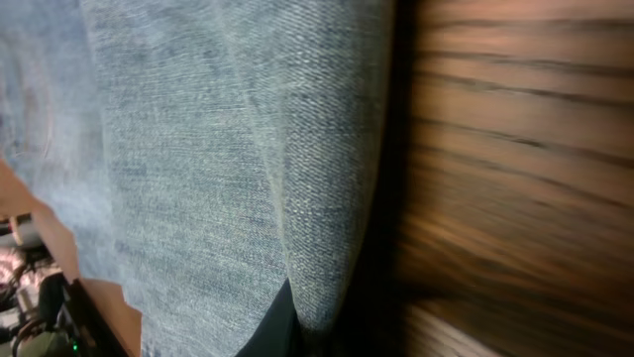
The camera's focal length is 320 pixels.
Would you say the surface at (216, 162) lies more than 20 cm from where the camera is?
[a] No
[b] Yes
a
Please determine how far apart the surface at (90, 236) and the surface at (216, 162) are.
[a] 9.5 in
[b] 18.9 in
a
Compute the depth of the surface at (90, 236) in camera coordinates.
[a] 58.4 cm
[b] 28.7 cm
b
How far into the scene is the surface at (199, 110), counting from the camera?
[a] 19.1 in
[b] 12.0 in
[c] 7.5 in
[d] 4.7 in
d
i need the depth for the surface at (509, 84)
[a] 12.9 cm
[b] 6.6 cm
b
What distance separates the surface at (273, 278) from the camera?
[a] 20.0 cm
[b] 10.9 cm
b
